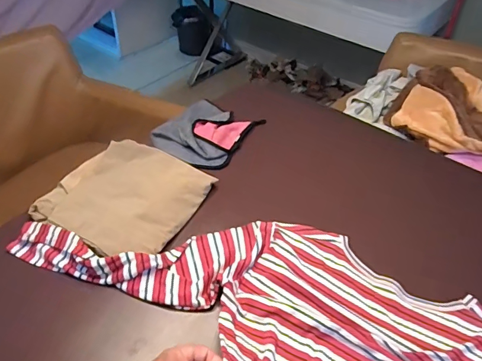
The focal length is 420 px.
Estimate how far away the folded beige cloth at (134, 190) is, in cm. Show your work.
Endpoints: (28, 213), (217, 180)
Physical span: about 34.6 cm
Span in the image = sqrt((217 - 28)^2 + (213 - 180)^2) = 192 px
Depth = focal length * physical span / span in the image = 420 * 34.6 / 192 = 75.7 cm
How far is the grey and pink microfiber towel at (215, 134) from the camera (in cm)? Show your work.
Endpoints: (151, 139), (265, 120)
Physical span: about 26.1 cm
Span in the image = sqrt((265 - 151)^2 + (139 - 120)^2) = 116 px
Depth = focal length * physical span / span in the image = 420 * 26.1 / 116 = 94.5 cm
